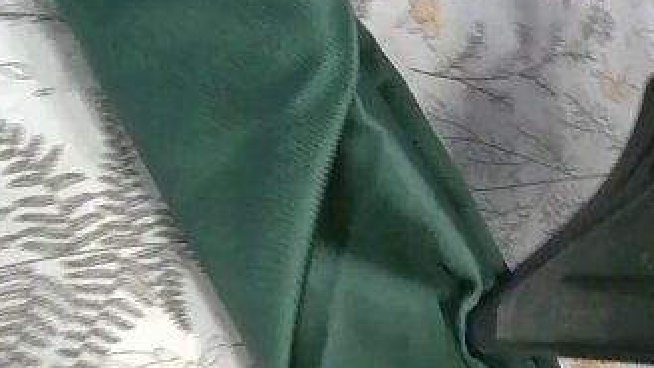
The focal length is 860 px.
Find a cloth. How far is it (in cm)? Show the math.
Pixel: (313, 187)
Endpoints: (220, 301), (453, 171)
Size in pixels = sqrt((453 - 220)^2 + (301 - 171)^2) = 267 px
Actual size ≈ 8.3 cm
Depth = focal length * actual size / size in pixels = 860 * 8.3 / 267 = 26.7 cm
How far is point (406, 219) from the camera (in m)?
0.263
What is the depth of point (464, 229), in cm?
27.3
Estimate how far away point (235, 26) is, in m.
0.243
